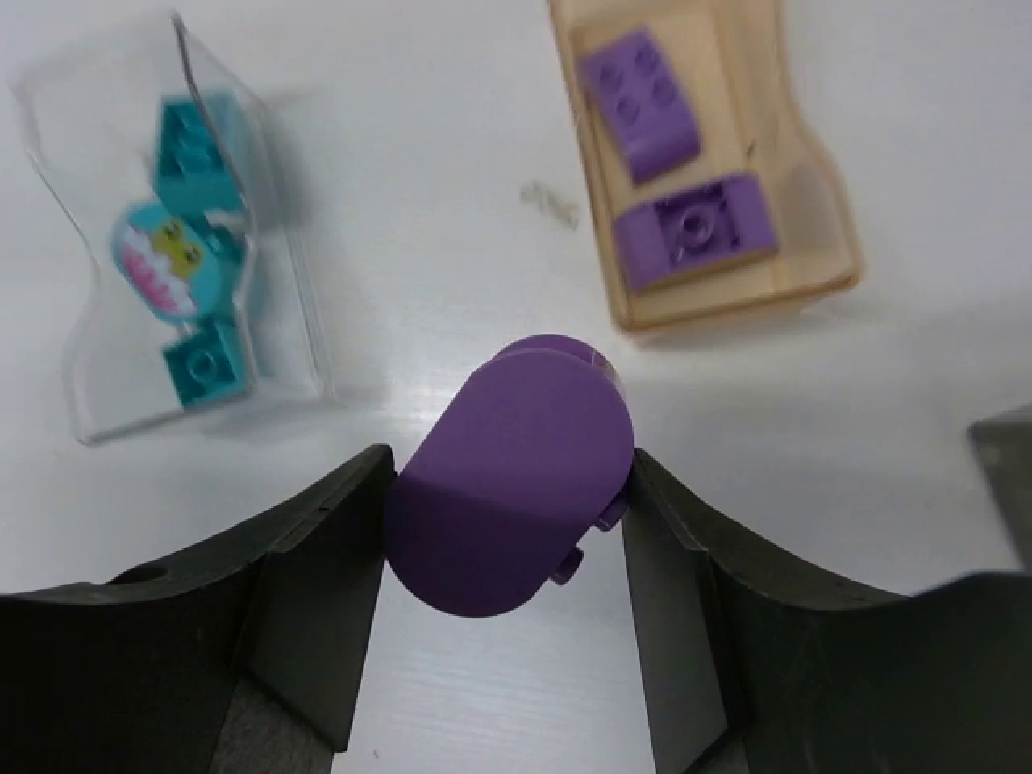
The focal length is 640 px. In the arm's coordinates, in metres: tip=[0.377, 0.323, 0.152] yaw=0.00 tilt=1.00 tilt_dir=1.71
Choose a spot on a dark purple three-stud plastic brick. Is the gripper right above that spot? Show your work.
Dark purple three-stud plastic brick: pixel (521, 468)
Where the gripper would land: (505, 463)
Offset right in the picture ≈ 0.009 m
Offset up in the picture ≈ -0.001 m
Picture right, in the arm's axes = (cos(yaw), sin(yaw)) = (cos(0.00), sin(0.00)) = (1.000, 0.000)
Picture up, in the arm's axes = (-sin(yaw), cos(yaw)) = (0.000, 1.000)
Move = offset right * picture right + offset up * picture up = 0.009 * (1.000, 0.000) + (-0.001) * (0.000, 1.000) = (0.009, -0.001) m
New position = tip + move = (0.377, 0.323) + (0.009, -0.001) = (0.386, 0.322) m
Distance to move = sqrt(0.009^2 + (-0.001)^2) = 0.009 m
Lined up (within 0.02 m)? 0.009 < 0.02, so yes
